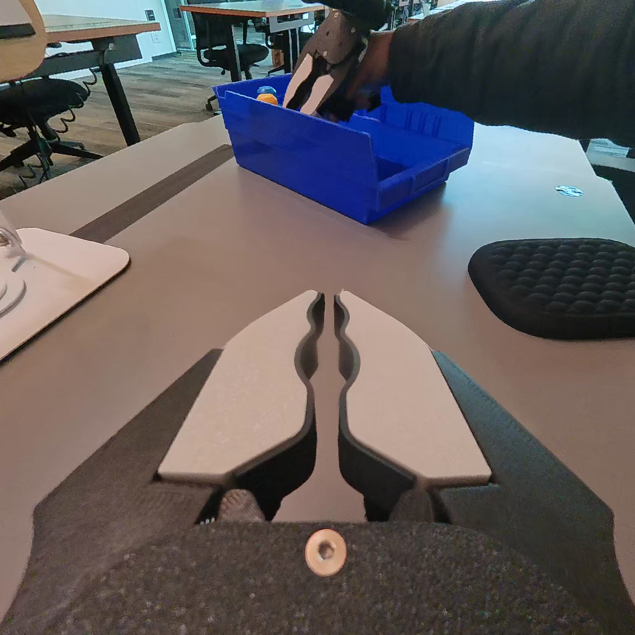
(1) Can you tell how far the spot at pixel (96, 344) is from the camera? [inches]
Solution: 10.7 in
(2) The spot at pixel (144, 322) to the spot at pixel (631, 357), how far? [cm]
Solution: 39.3 cm
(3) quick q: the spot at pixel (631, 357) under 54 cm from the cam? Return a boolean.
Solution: true
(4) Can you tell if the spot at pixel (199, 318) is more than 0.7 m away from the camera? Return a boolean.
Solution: false
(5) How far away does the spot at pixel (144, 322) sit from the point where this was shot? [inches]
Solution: 11.4 in
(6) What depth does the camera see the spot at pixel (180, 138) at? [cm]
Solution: 62.0 cm
